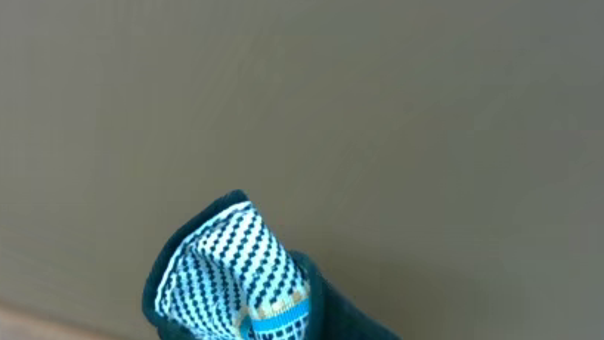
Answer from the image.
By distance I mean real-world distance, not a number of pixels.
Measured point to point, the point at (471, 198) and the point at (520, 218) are 3.8 centimeters apart.
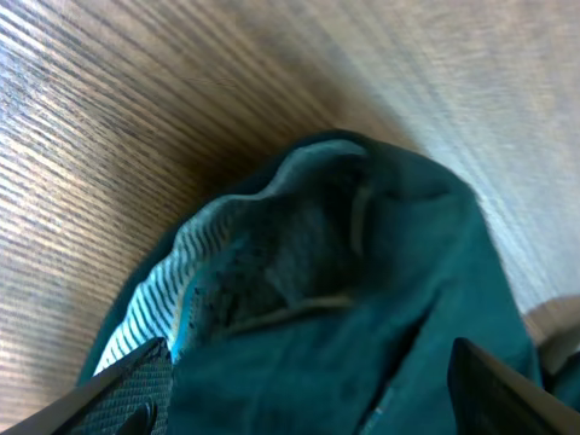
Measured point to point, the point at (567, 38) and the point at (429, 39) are 6.9 centimeters apart.
